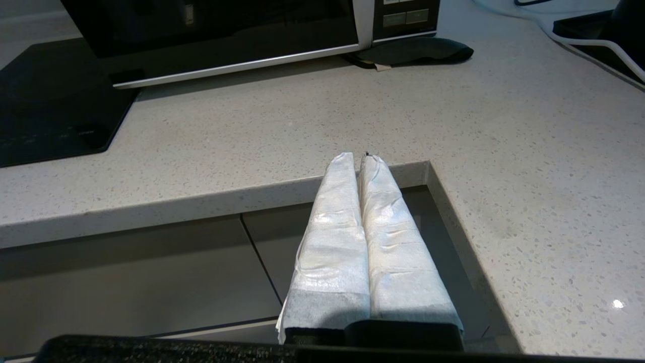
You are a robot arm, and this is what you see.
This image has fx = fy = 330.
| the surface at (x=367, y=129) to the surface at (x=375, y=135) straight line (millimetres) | 14 |
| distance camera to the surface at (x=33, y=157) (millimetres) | 416 |
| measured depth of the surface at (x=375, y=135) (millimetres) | 377 |
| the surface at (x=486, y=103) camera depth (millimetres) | 396 |
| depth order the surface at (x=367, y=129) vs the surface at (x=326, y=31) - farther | surface at (x=326, y=31) |
